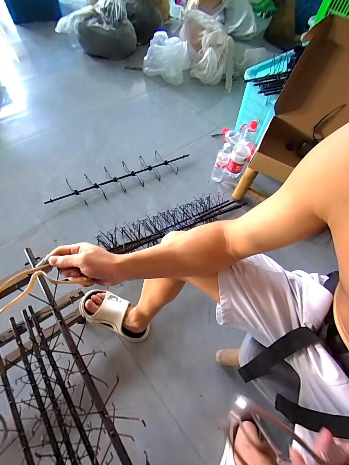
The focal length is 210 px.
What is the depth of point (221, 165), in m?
0.95
